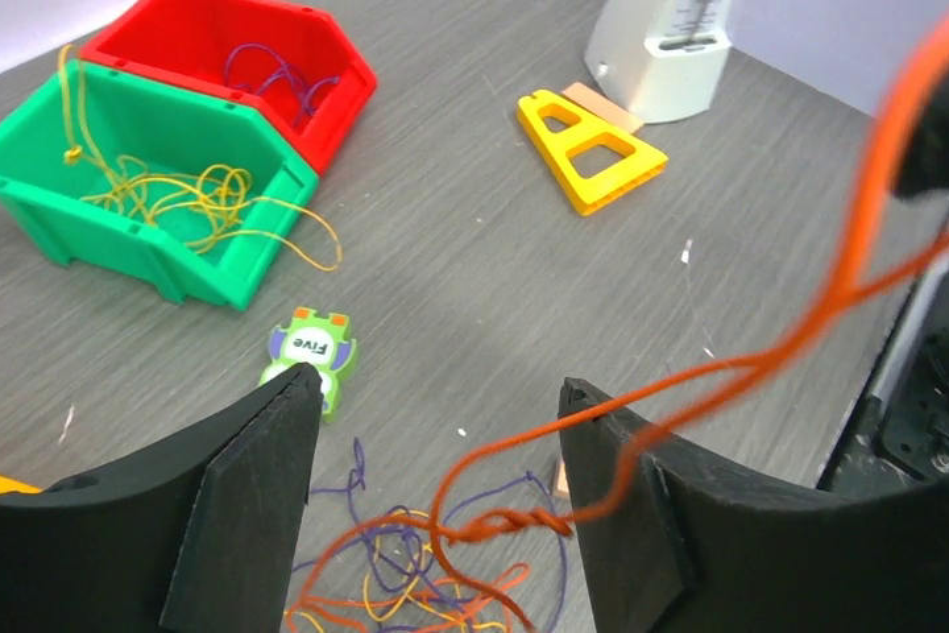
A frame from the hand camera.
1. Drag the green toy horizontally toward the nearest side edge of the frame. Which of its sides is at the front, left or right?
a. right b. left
b.
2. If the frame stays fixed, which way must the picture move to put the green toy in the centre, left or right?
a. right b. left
a.
